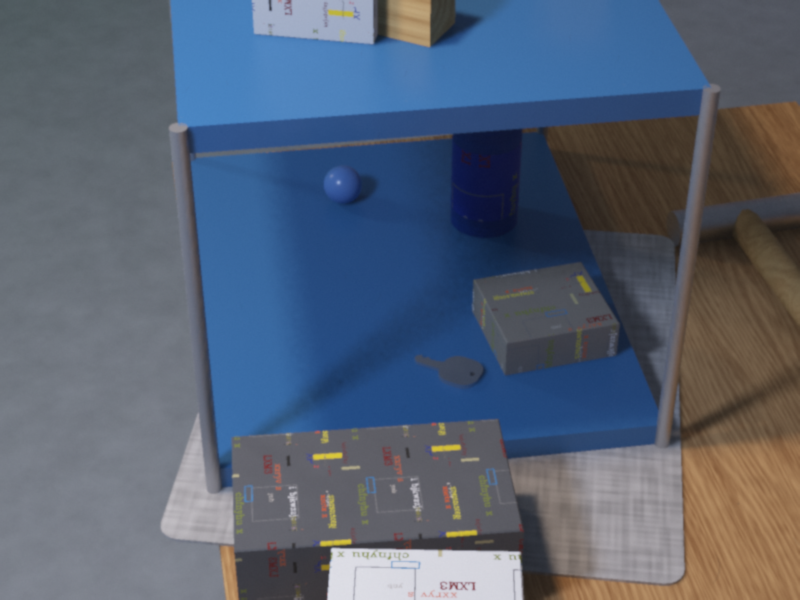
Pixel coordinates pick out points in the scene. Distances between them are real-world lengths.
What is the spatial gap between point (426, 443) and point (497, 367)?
14.4 centimetres

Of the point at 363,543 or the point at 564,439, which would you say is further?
the point at 564,439

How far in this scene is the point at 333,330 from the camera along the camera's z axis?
3.521 feet

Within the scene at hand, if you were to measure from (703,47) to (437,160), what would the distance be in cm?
206.7

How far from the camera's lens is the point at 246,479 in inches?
35.00

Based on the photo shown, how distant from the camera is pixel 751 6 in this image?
131.11 inches

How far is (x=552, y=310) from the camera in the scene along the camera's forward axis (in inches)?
41.11

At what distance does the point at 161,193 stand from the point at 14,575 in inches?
35.72

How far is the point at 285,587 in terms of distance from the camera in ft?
2.842

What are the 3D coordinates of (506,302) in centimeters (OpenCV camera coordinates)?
(7.2, 0.2, 105.1)

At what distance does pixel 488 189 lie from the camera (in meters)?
1.134

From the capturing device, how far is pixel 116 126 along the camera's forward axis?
2936 mm

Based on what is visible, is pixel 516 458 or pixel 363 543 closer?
pixel 363 543

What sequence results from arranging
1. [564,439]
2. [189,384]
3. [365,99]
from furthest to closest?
1. [189,384]
2. [564,439]
3. [365,99]

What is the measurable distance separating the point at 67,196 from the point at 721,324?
1842 millimetres

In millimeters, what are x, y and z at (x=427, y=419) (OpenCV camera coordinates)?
(18, 77, 1001)

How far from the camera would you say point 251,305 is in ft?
3.594
